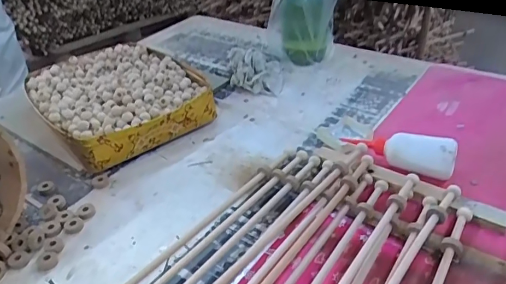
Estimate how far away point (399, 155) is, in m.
0.676
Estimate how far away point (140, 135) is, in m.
0.843
